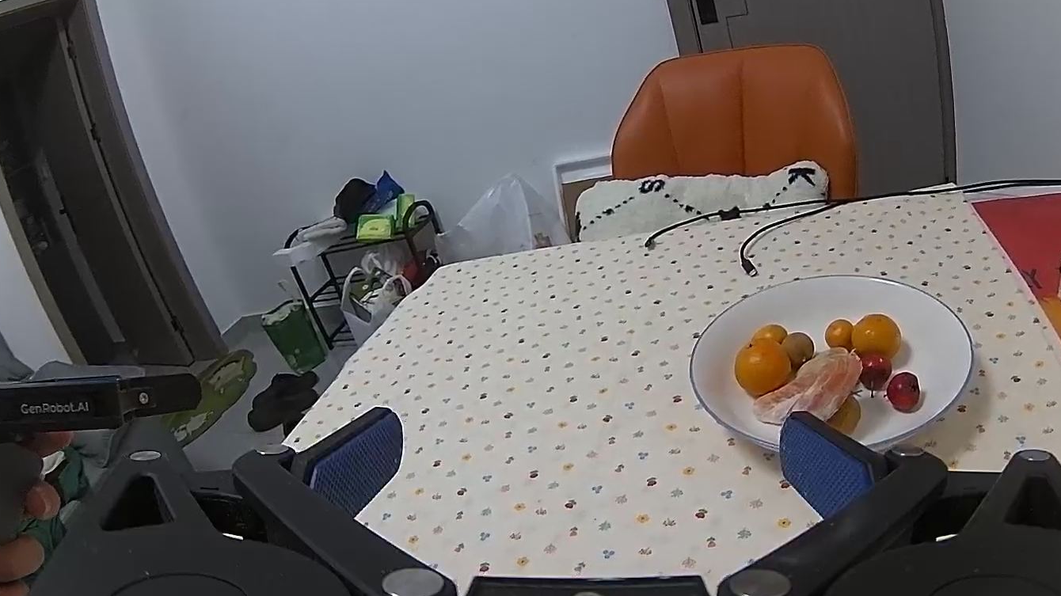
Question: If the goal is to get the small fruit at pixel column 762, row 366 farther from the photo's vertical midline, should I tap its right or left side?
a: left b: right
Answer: a

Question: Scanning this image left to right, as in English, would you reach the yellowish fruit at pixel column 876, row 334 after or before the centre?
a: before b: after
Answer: b

